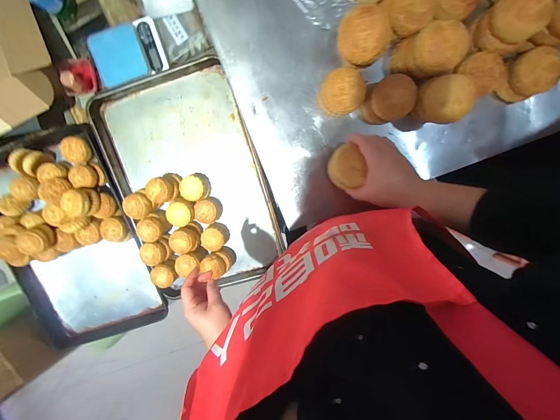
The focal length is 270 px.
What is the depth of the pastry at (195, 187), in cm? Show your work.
Endpoints: (178, 187), (211, 187)
Real size ≈ 8.9 cm
Size in pixels = 211 − 178 = 33 px
Depth = focal length × real size ÷ size in pixels = 270 × 8.9 ÷ 33 = 72.8 cm
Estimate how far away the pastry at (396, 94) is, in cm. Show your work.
Endpoints: (393, 74), (393, 121)
Real size ≈ 7.8 cm
Size in pixels = 121 − 74 = 47 px
Depth = focal length × real size ÷ size in pixels = 270 × 7.8 ÷ 47 = 44.8 cm
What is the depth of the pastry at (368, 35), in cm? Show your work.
Endpoints: (365, 3), (365, 67)
Real size ≈ 8.9 cm
Size in pixels = 67 − 3 = 64 px
Depth = focal length × real size ÷ size in pixels = 270 × 8.9 ÷ 64 = 37.5 cm
